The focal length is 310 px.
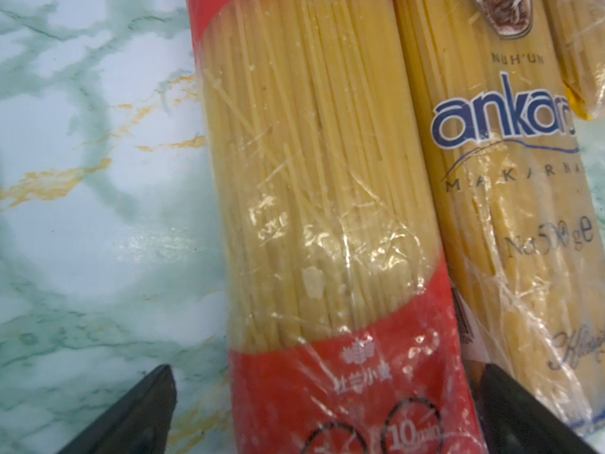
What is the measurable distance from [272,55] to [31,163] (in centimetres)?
9.7

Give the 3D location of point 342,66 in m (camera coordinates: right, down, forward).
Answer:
(0.014, -0.051, 0.102)

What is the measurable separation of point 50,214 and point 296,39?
107mm

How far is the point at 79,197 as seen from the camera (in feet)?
0.403

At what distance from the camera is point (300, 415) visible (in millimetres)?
95

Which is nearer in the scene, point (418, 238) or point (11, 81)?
point (418, 238)

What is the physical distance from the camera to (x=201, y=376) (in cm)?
12.5

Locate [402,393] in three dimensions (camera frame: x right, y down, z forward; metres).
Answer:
(0.030, 0.046, 0.095)

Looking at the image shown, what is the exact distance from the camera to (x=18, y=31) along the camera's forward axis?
0.123 meters

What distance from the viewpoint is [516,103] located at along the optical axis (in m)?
0.109

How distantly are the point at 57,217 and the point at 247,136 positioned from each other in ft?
0.260

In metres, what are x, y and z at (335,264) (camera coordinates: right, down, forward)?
(0.011, 0.010, 0.094)

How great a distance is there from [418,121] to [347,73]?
0.035m

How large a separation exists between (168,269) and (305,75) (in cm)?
8.4

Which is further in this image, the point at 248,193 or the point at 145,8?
the point at 145,8

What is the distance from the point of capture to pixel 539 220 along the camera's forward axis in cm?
10.7

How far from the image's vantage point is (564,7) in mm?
122

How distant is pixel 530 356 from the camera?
105mm

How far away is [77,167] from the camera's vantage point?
0.123 metres

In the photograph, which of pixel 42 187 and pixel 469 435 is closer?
pixel 469 435

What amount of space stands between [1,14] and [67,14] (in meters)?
0.022
